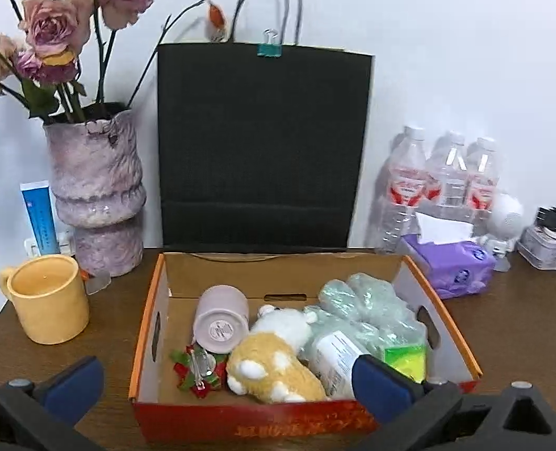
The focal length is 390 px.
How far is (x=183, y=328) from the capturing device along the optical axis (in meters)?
0.461

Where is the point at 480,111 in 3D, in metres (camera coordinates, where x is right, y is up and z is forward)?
(0.357, 0.205, 0.599)

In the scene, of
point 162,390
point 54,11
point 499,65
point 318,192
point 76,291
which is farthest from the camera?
point 499,65

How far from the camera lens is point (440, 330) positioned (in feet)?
1.370

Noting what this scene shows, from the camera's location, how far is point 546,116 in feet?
2.004

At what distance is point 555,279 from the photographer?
0.647 metres

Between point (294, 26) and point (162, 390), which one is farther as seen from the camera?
point (294, 26)

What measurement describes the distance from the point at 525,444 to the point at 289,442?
1.062ft

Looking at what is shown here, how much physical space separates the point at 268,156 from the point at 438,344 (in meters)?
0.303

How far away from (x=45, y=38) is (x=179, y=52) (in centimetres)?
15.8

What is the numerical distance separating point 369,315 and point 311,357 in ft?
0.283

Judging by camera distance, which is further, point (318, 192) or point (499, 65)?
point (499, 65)

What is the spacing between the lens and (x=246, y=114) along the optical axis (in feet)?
1.483

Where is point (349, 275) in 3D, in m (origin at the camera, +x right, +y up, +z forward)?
(0.098, -0.067, 0.523)

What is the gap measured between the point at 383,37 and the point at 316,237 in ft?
1.060

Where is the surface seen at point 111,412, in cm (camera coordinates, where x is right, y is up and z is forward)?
(-16.7, -18.9, 34.0)

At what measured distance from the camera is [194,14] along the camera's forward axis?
1.609ft

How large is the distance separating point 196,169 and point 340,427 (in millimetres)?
337

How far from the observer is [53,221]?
0.546 meters

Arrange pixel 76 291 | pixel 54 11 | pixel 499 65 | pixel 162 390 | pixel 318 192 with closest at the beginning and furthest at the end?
pixel 54 11
pixel 162 390
pixel 76 291
pixel 318 192
pixel 499 65

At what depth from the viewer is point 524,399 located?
0.078 metres

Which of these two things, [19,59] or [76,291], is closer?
[19,59]

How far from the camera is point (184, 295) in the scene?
0.510 meters
